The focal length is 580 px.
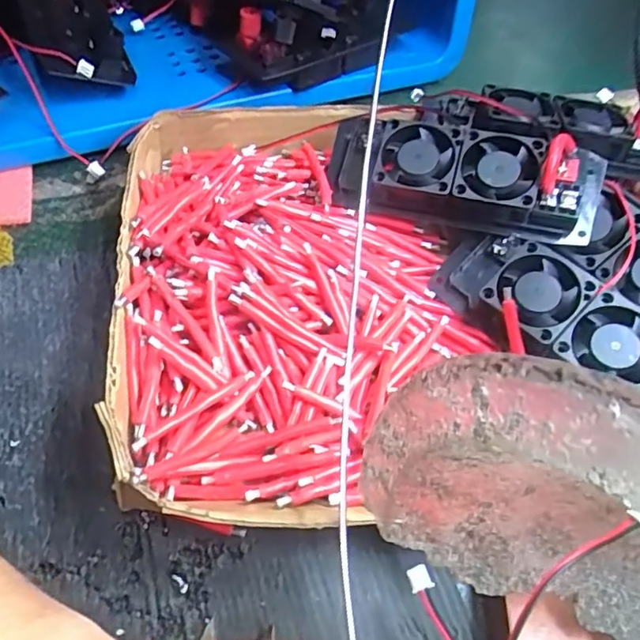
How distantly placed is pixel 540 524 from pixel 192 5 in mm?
416

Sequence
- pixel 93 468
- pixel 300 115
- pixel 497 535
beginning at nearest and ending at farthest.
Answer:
1. pixel 497 535
2. pixel 93 468
3. pixel 300 115

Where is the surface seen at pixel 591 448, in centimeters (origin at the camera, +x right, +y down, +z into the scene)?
(4.5, 2.1, 9.6)

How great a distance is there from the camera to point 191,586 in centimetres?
22.9

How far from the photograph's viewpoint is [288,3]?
0.352 m

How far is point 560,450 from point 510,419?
0.013 metres

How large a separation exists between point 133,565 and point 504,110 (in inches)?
11.16

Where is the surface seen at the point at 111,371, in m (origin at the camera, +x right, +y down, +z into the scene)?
(-0.085, 0.021, 0.237)

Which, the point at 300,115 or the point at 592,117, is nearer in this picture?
the point at 592,117

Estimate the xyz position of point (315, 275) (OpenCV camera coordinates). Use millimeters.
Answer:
(-2, -22, 284)

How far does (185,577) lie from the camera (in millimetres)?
230

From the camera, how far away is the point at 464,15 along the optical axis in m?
0.419

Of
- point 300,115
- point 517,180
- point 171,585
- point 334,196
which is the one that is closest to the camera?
point 171,585

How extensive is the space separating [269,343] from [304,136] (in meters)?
0.144

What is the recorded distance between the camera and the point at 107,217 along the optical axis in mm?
345

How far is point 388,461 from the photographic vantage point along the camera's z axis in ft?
0.580

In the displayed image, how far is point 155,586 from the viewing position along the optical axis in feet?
0.741

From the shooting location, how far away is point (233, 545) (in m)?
0.236

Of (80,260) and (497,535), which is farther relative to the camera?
(80,260)

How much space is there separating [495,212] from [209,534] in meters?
0.200

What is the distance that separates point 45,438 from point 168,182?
150 millimetres

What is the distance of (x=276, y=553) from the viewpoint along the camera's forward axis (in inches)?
9.26

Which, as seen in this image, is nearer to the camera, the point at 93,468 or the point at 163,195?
the point at 93,468
